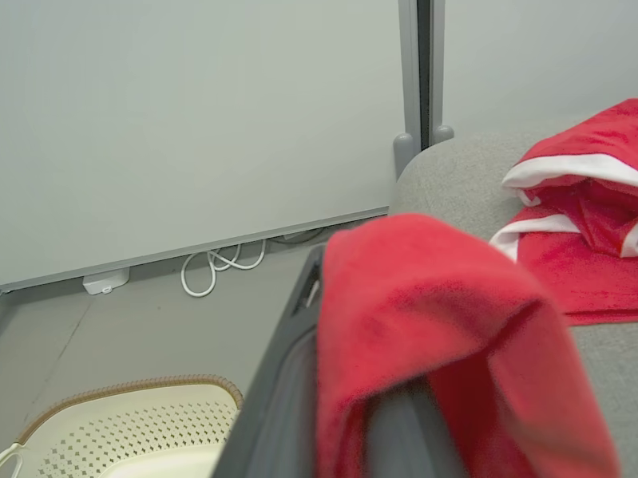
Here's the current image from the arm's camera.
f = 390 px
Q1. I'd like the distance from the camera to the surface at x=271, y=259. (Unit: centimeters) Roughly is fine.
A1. 90

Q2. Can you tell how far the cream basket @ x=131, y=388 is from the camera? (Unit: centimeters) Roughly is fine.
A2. 51

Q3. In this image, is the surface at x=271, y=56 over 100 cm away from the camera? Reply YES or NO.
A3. NO.

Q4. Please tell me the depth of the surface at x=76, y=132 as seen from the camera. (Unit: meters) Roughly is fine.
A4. 0.69

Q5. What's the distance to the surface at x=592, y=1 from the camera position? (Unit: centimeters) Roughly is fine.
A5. 60

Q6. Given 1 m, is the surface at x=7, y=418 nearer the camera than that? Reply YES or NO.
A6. YES.

